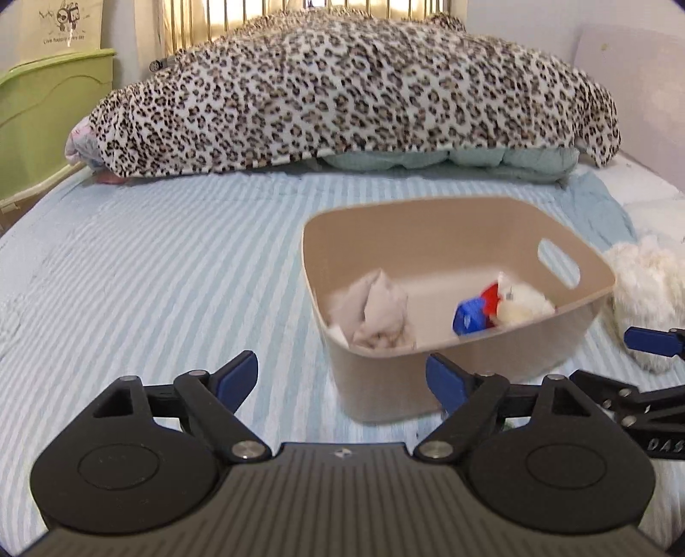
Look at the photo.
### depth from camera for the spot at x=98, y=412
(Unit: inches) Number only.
2.6

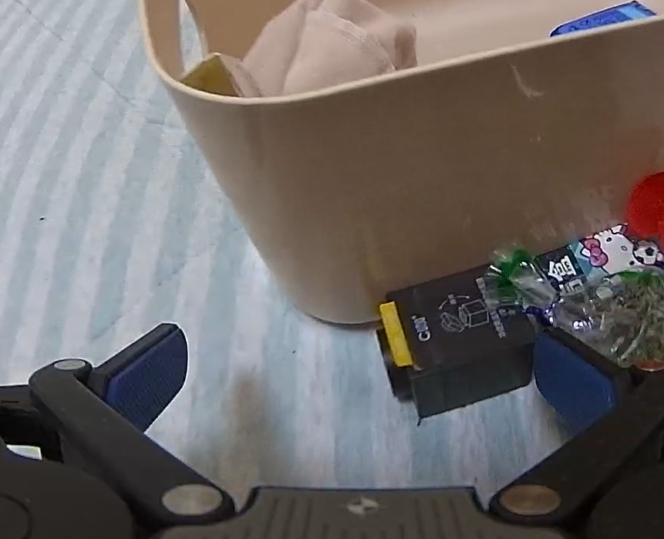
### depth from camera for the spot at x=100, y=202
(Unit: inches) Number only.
9.8

